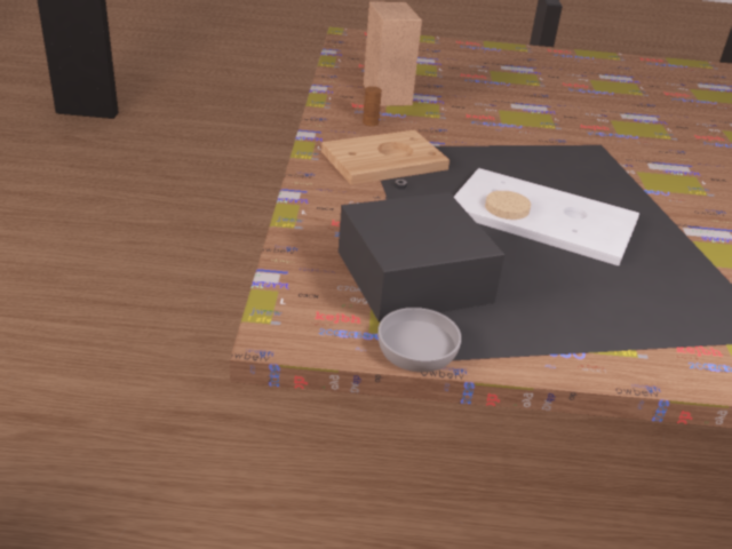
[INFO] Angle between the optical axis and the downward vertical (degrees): 55
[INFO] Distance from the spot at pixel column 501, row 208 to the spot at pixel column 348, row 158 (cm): 21
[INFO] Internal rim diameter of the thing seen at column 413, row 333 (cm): 7
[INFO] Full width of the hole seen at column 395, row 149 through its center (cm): 5
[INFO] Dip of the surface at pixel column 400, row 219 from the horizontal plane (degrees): 0
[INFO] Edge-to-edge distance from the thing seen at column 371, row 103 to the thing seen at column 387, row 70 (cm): 5
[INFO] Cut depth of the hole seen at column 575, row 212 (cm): 1
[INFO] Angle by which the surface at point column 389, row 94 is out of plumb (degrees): 0
